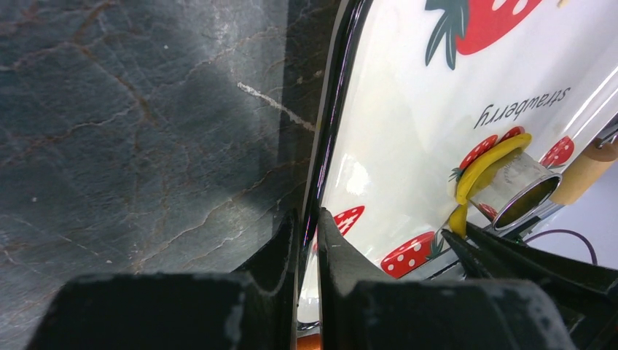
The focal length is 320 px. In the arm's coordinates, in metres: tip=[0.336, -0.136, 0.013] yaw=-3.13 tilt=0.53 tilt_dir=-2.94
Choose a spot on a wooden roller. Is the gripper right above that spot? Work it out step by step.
Wooden roller: at (591, 164)
Where the gripper would land: (304, 208)
Gap right in the picture: about 0.379 m
Gap up in the picture: about -0.135 m (measured in the arm's xy plane; from this camera angle, the point appears above the landing spot)
Picture right, in the arm's axes = (cos(yaw), sin(yaw)) = (cos(-3.13), sin(-3.13)) = (-1.000, -0.012)
Picture up, in the arm's axes = (-sin(yaw), cos(yaw)) = (0.012, -1.000)
Move = gap right * picture right + gap up * picture up = 0.379 * (-1.000, -0.012) + (-0.135) * (0.012, -1.000) = (-0.381, 0.130) m
Target = tip + move = (0.336, -0.136) + (-0.381, 0.130) = (-0.045, -0.006) m
Distance to move = sqrt((-0.381)^2 + 0.130^2) = 0.403 m
Lined up (within 0.02 m)? 0.403 >= 0.02, so no
